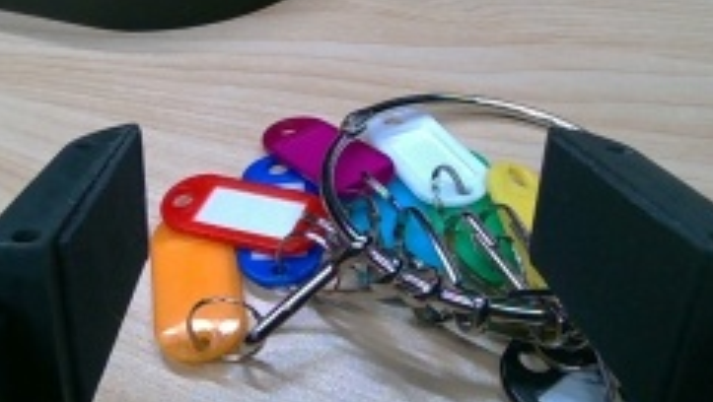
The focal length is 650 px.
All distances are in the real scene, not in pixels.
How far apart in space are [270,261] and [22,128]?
0.109 meters

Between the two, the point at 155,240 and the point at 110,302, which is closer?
the point at 110,302

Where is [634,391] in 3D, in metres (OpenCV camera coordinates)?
(0.032, 0.022, 0.081)

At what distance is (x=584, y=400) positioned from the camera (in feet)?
0.449

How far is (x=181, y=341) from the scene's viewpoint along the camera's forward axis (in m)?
0.145

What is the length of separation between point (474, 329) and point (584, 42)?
0.136 m

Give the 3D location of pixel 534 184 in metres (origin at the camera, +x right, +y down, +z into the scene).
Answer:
(0.045, -0.005, 0.171)

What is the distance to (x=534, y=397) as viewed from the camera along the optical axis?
13.8 centimetres

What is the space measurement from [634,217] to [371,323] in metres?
0.084

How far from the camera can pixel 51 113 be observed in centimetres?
20.9

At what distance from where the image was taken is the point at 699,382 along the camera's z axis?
2.95 inches

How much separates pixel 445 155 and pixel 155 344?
0.090 metres

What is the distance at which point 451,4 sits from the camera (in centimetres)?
24.8

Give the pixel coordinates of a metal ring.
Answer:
(326, 184)

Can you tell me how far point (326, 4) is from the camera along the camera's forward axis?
0.251 meters

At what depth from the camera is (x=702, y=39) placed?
22.7 centimetres

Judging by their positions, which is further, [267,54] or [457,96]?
[267,54]

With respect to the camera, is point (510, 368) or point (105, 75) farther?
point (105, 75)
